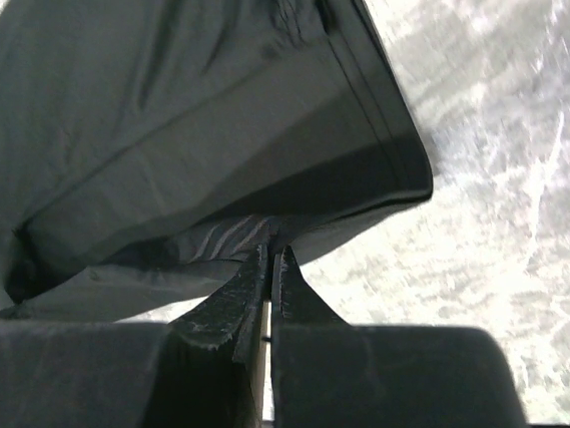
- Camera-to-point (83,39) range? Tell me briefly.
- It's roughly 9.6 inches from the lens.
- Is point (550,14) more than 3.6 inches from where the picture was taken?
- Yes
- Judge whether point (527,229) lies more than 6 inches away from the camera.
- Yes
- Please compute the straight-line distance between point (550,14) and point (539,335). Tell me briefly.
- That's roughly 6.6 inches.
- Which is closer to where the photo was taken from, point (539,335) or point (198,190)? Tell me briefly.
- The closer one is point (539,335).
